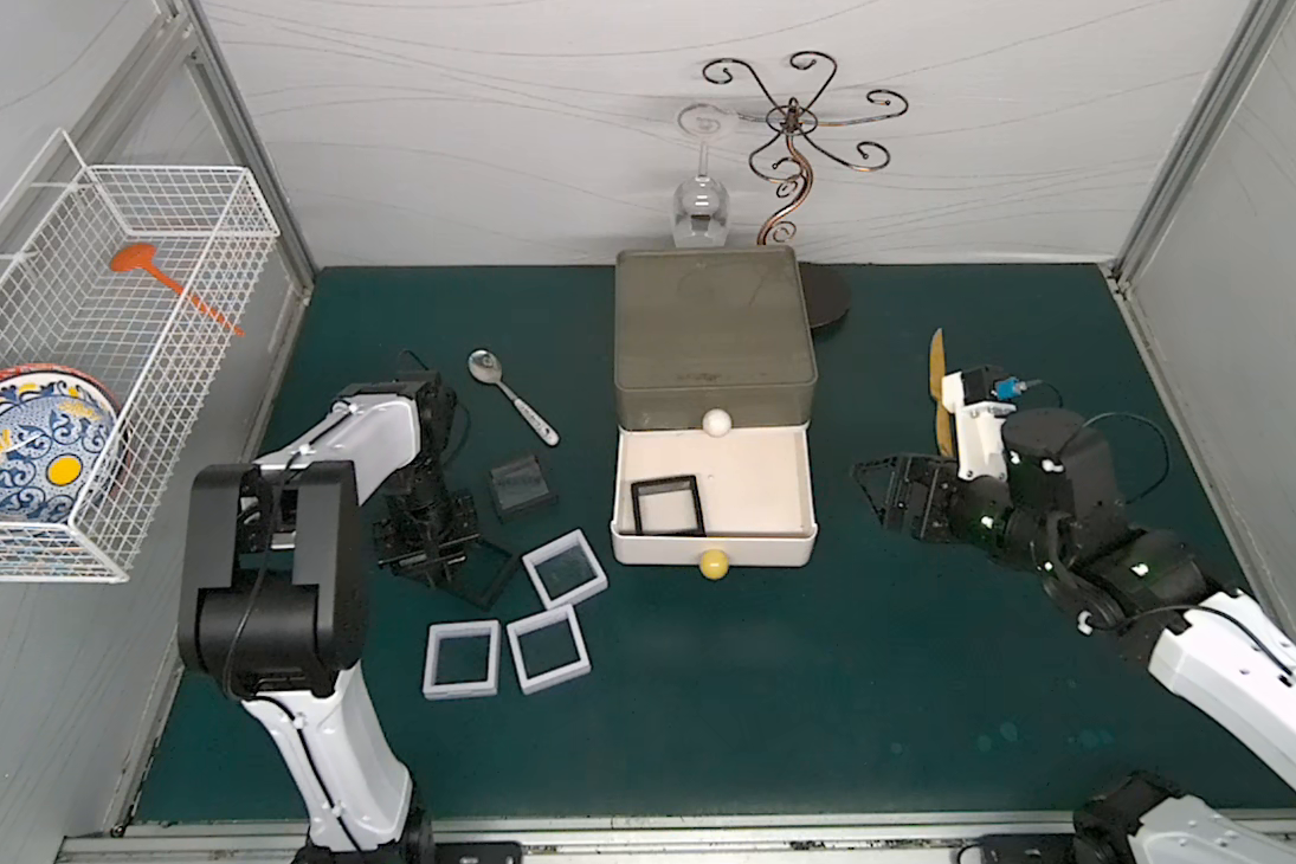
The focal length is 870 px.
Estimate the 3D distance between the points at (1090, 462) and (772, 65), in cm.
61.8
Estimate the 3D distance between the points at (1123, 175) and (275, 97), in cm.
108.9
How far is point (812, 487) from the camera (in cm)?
87.0
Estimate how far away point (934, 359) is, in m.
1.141
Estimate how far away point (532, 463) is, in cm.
102.3
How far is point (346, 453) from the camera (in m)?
0.585
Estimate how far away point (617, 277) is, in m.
0.934
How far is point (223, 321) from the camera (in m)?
0.729
